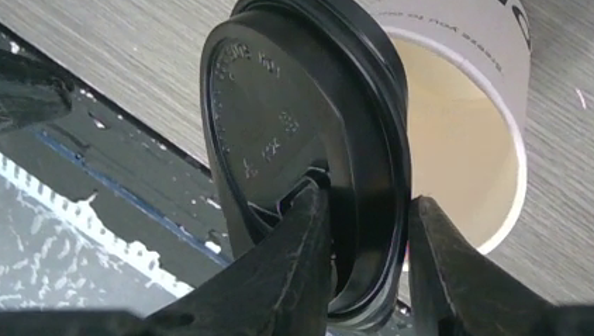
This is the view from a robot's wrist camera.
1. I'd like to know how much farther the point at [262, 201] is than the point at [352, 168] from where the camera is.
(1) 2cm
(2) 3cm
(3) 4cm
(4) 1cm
(3)
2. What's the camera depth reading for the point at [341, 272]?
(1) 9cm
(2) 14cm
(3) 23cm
(2)
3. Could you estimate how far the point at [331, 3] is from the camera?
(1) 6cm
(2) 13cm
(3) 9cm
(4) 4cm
(2)
